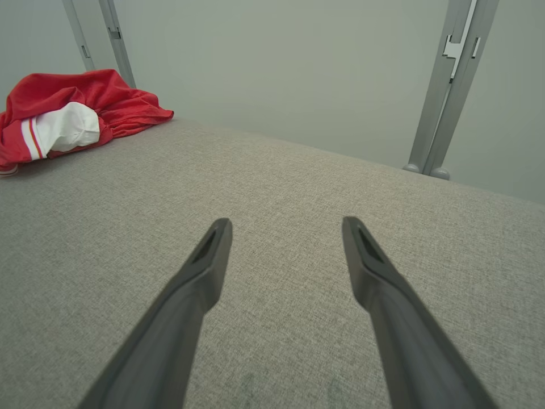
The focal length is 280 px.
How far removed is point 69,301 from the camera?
19.8cm

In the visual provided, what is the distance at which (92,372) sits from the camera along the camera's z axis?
6.35 inches

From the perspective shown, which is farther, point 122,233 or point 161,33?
point 161,33

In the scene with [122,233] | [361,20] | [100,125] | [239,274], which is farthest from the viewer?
[361,20]

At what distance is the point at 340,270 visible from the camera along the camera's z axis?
21.1cm

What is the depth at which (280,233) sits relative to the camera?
0.809ft

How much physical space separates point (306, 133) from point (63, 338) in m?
0.601

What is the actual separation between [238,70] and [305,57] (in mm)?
180

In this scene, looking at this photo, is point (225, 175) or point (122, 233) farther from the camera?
point (225, 175)

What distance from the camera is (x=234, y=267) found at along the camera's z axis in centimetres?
21.7

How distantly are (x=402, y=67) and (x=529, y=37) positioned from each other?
18.7cm

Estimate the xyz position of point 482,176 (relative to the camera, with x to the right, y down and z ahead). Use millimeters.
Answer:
(410, -54, 532)

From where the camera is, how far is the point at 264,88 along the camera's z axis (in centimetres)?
67.1

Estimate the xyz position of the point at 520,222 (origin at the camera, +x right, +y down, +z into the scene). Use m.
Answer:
(0.236, 0.018, 0.256)

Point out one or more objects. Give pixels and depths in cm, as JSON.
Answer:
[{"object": "plain pale wall", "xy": [283, 69], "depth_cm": 62.3}]

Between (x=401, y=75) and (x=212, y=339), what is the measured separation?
55.2cm

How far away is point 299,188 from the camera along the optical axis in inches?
12.02

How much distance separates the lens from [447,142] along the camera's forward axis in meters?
0.543
